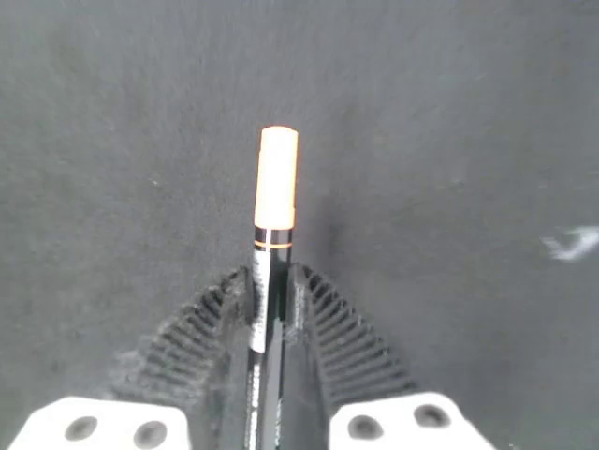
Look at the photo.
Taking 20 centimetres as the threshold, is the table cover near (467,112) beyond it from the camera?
no
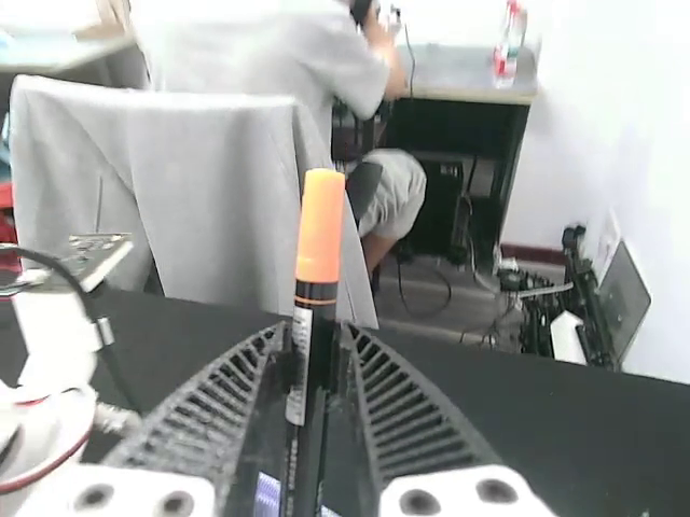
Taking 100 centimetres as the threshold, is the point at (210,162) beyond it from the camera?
no
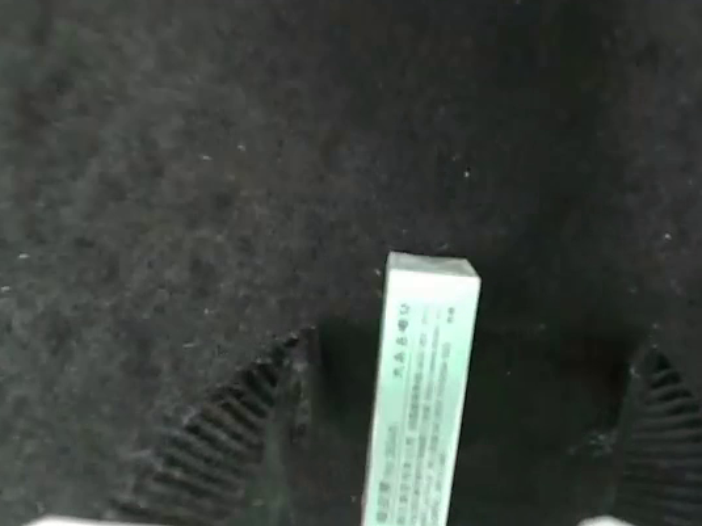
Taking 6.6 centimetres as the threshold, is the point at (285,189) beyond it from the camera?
yes
